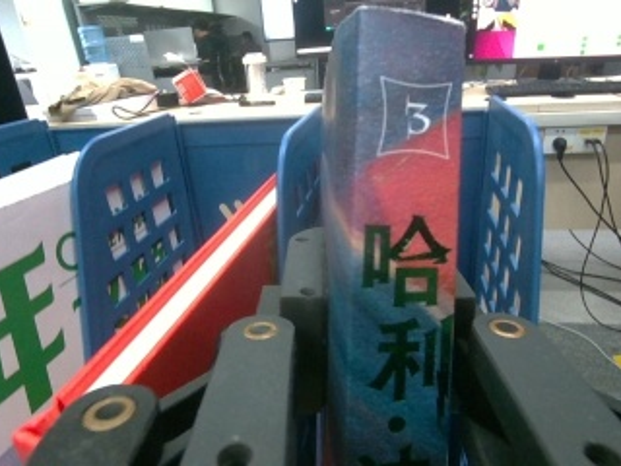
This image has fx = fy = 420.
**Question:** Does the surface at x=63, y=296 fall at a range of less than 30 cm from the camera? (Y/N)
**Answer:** Y

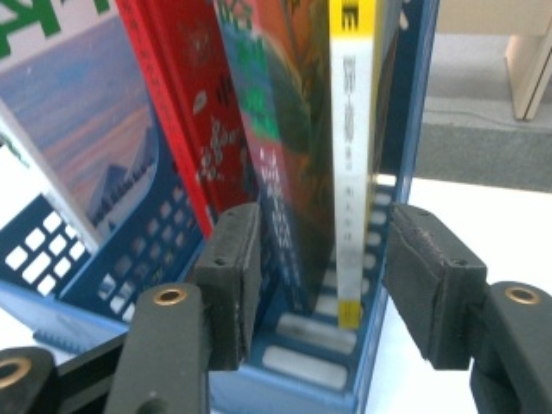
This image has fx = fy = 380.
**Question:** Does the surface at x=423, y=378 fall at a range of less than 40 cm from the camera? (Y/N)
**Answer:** Y

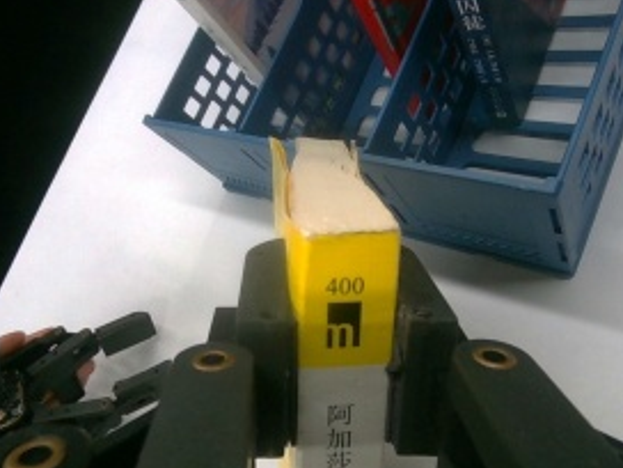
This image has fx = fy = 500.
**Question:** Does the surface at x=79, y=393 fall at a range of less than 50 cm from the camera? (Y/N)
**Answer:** Y

